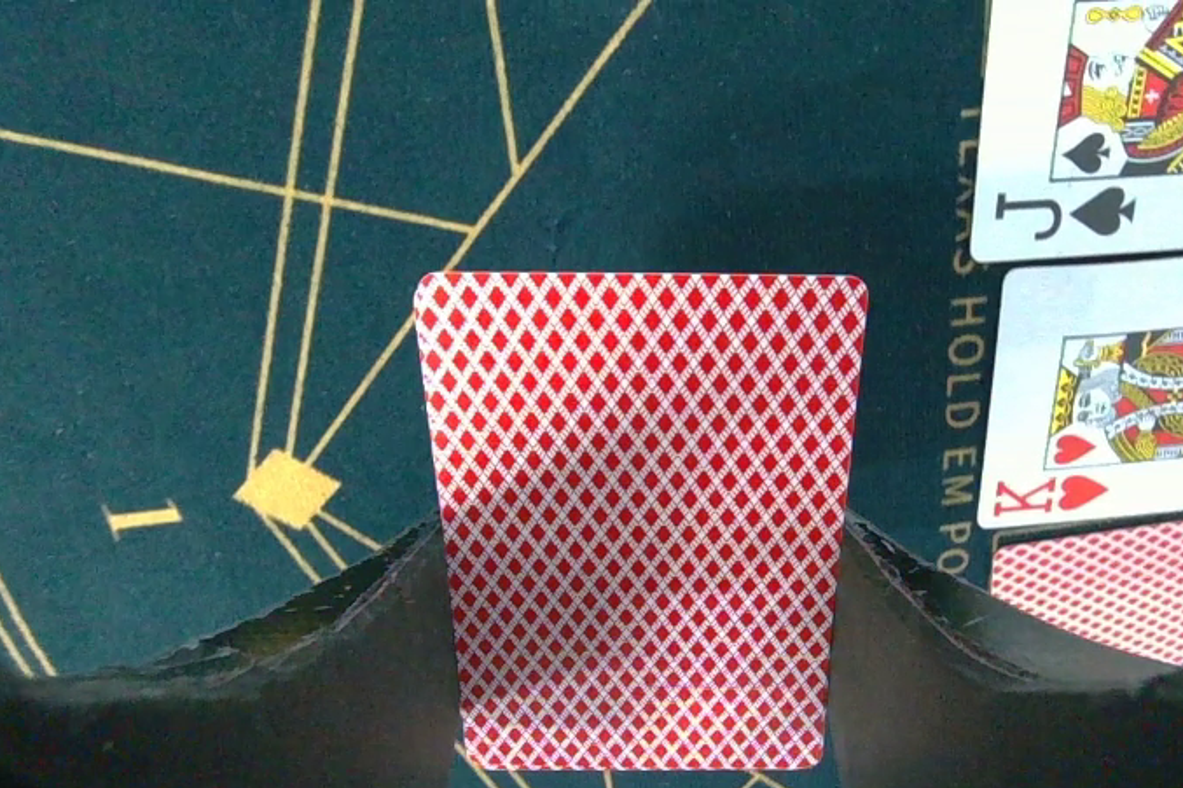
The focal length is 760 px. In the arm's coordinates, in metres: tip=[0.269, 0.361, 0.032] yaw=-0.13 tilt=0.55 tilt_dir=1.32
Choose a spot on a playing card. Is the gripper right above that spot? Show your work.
Playing card: pixel (642, 397)
Where the gripper would land: (642, 510)
Offset right in the image ≈ -0.001 m
Offset up in the image ≈ 0.033 m
Image right, in the arm's axes = (cos(yaw), sin(yaw)) = (cos(-0.13), sin(-0.13)) = (0.992, -0.130)
Image up, in the arm's axes = (-sin(yaw), cos(yaw)) = (0.130, 0.992)
Move = offset right × image right + offset up × image up = -0.001 × (0.992, -0.130) + 0.033 × (0.130, 0.992) = (0.003, 0.033) m
New position = tip + move = (0.269, 0.361) + (0.003, 0.033) = (0.272, 0.394) m
Distance to move = √(0.003² + 0.033²) = 0.033 m
Lined up (within 0.02 m)? 0.033 ≥ 0.02, so no
